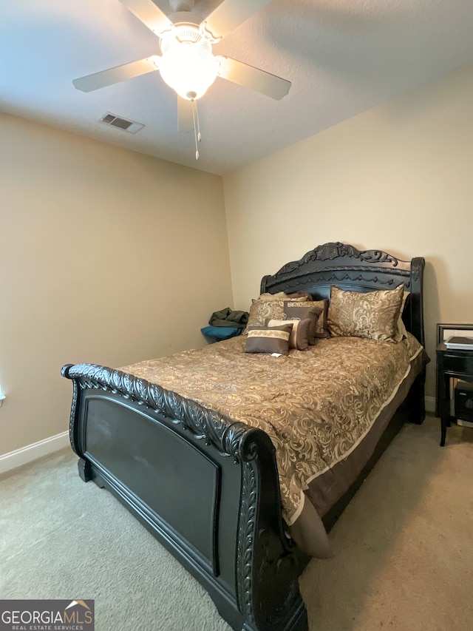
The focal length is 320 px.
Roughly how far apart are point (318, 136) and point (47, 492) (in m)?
3.69

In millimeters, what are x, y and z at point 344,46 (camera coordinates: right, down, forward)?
(647, -1607, 1896)

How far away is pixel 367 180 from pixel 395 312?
1240mm

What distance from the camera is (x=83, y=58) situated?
184 cm

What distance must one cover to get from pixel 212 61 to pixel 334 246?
77.7 inches

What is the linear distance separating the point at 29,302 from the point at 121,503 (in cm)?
169

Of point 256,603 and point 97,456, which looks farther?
point 97,456

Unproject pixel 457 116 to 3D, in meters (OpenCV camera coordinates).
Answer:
(1.62, -1.46, 2.33)

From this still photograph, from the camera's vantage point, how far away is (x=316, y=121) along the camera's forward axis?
284 cm

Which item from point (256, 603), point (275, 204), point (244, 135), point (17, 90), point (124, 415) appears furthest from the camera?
point (275, 204)

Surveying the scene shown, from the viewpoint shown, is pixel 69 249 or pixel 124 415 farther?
pixel 69 249

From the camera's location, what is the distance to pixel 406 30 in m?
1.82

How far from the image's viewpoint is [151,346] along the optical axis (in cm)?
331

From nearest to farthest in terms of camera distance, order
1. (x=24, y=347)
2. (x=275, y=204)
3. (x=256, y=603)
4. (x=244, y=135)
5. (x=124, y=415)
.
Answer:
(x=256, y=603) → (x=124, y=415) → (x=24, y=347) → (x=244, y=135) → (x=275, y=204)

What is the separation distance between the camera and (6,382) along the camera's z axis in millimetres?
2436

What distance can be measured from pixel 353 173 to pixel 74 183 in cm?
248

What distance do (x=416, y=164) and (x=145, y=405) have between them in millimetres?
2699

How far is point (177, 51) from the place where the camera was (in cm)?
136

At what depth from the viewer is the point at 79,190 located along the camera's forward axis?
2764 mm

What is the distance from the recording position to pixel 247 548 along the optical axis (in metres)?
1.01

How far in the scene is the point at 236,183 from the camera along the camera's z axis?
12.7ft

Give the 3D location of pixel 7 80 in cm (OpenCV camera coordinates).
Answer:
(-143, -147, 199)

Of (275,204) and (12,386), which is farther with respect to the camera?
(275,204)
